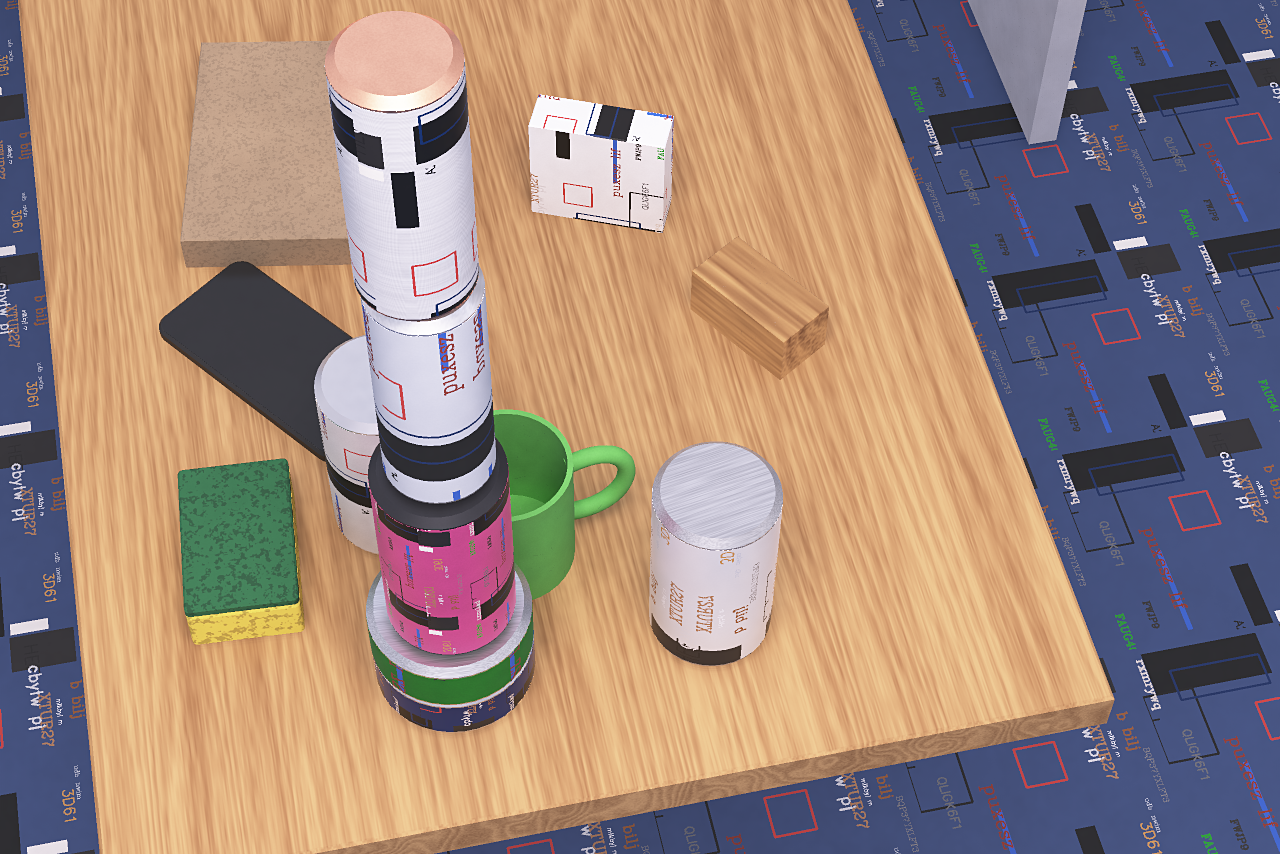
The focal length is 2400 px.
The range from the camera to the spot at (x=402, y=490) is 1.11 m.
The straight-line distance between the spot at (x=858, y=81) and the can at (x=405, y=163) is 0.67 m.
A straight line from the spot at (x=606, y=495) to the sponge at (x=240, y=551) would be 0.20 m long.
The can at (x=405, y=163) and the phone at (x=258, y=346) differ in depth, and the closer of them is the can.
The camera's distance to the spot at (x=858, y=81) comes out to 1.54 m.
